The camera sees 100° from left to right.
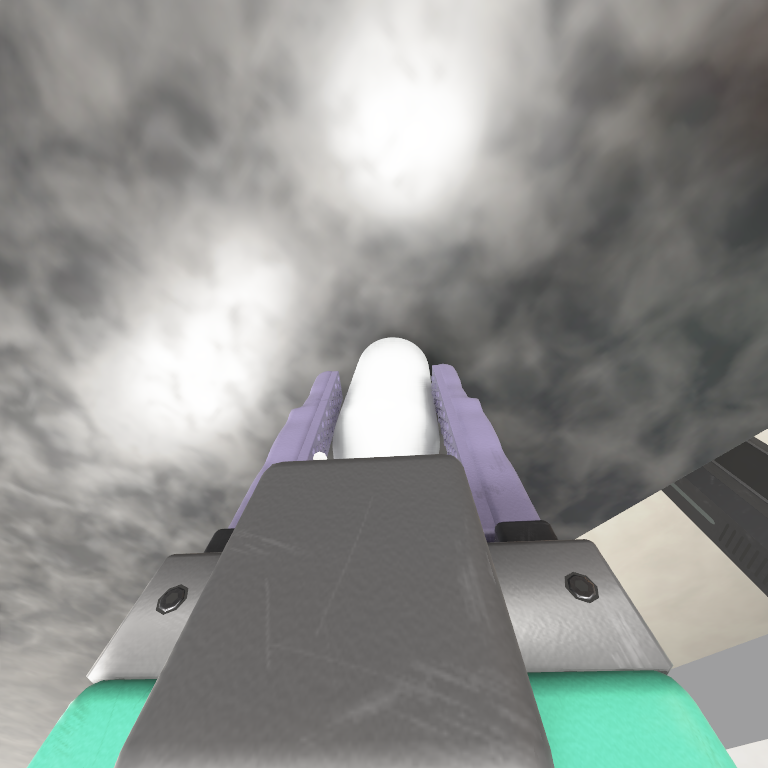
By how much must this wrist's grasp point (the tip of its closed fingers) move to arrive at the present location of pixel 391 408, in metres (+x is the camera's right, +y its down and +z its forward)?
(0.002, 0.011, -0.040)

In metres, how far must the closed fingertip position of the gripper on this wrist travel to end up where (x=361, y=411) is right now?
0.042

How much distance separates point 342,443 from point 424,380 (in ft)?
0.201

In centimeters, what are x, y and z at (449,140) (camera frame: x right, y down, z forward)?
(3.3, -12.3, 16.3)

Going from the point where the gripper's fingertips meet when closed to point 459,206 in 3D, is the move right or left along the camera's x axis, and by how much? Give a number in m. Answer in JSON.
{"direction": "right", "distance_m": 0.040}

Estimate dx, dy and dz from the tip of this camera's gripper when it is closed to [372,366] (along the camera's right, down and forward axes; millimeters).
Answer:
(-7, -8, -1)

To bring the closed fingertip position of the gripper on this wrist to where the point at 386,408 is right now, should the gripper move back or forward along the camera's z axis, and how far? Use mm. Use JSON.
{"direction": "back", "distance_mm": 41}

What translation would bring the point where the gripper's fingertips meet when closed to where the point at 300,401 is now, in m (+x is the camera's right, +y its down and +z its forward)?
(-0.062, 0.014, 0.066)

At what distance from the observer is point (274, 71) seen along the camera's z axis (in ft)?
0.507

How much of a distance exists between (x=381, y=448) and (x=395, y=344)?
0.306 ft

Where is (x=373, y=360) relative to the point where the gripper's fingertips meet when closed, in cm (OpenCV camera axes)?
(-0.7, -1.2, 0.7)

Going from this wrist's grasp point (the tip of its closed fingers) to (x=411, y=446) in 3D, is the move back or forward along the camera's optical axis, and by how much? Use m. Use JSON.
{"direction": "back", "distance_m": 0.051}

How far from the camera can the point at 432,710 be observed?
2.4cm

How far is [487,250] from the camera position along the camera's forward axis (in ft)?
0.608

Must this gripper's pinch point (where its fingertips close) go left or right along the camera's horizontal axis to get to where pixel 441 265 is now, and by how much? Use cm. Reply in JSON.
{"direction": "right", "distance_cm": 3.3}

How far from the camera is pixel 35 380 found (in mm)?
236

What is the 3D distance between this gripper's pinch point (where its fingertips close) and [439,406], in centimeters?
3.9

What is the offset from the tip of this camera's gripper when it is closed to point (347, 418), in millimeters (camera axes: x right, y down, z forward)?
(-16, 15, -36)

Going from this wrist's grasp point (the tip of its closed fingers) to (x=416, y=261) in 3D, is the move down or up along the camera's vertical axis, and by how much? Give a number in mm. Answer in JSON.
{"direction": "up", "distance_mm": 71}

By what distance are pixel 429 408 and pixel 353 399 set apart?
34 mm
